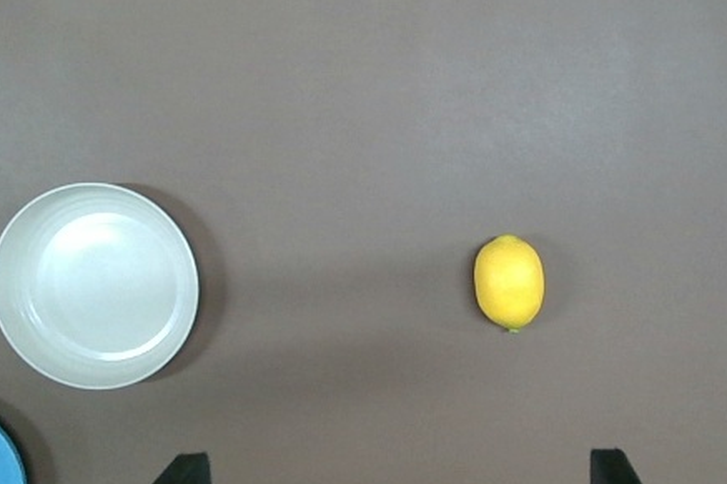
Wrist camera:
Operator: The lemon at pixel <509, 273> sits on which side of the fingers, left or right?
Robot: Right
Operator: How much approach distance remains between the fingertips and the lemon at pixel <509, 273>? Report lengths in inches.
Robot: 16.1 inches
